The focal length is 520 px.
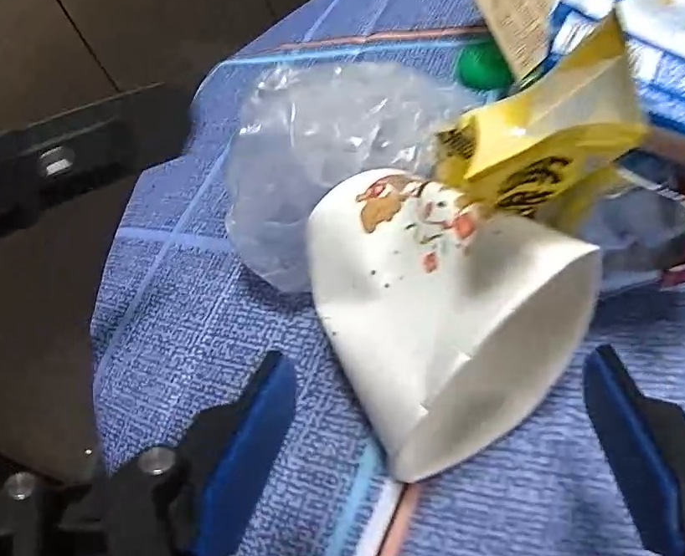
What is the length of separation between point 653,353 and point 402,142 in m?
0.115

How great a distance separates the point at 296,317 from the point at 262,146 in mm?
75

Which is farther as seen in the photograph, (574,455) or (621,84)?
(574,455)

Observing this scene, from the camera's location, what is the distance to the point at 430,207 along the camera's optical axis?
0.142 metres

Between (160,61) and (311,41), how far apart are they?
0.505m

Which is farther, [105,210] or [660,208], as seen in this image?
[105,210]

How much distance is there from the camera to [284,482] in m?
0.176

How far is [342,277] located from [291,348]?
0.059m

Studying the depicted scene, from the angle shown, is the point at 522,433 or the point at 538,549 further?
the point at 522,433

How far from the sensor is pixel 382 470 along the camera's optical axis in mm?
166

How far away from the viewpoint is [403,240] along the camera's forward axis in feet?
0.480

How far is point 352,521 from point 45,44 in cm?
72.6

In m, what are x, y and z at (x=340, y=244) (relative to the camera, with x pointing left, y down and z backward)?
(0.001, -0.010, -0.160)

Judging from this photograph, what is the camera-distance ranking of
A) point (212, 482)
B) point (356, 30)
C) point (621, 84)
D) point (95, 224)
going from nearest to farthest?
point (212, 482), point (621, 84), point (356, 30), point (95, 224)

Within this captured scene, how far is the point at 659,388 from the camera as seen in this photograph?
0.142 metres

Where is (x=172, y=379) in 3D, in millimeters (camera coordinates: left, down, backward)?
(78, 46, -222)

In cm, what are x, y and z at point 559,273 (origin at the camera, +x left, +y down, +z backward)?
(-5.1, 0.0, -11.4)

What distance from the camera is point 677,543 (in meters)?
0.057

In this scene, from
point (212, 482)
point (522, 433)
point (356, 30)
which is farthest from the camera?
point (356, 30)

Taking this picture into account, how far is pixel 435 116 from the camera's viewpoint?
18.5 cm

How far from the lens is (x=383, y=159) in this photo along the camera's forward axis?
0.174 m

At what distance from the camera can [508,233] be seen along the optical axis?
12.3cm

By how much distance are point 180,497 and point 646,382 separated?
0.465ft
